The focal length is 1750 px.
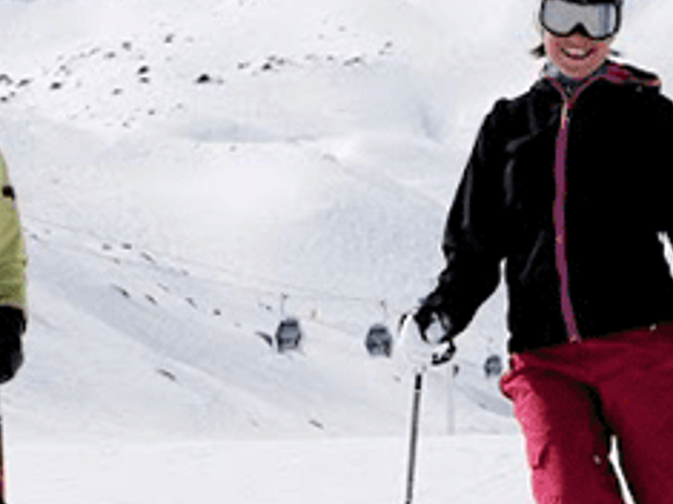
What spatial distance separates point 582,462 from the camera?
13.3 ft

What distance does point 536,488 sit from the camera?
13.8 ft

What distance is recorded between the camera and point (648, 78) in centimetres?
419

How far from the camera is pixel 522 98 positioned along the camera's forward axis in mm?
4234

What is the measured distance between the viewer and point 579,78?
4.20 m

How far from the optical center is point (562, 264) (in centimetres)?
404
